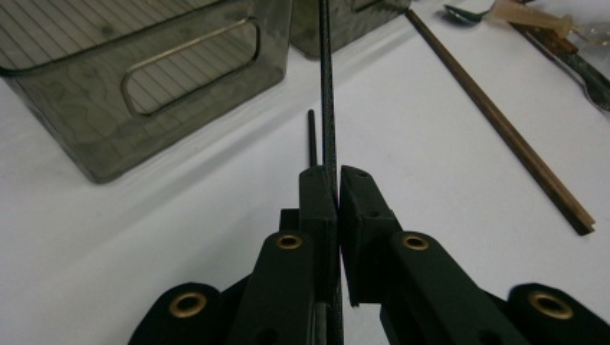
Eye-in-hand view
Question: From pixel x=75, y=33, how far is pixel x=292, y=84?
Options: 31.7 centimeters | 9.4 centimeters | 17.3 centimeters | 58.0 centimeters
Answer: 17.3 centimeters

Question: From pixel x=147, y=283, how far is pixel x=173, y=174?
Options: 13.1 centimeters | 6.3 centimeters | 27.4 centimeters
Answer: 6.3 centimeters

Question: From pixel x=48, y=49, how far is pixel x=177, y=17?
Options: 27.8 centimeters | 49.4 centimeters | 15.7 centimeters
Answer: 15.7 centimeters

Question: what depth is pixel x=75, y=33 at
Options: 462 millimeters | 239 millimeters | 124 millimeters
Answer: 239 millimeters

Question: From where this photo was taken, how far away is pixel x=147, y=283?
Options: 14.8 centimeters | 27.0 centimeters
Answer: 14.8 centimeters

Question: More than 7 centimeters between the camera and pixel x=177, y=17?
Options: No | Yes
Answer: Yes

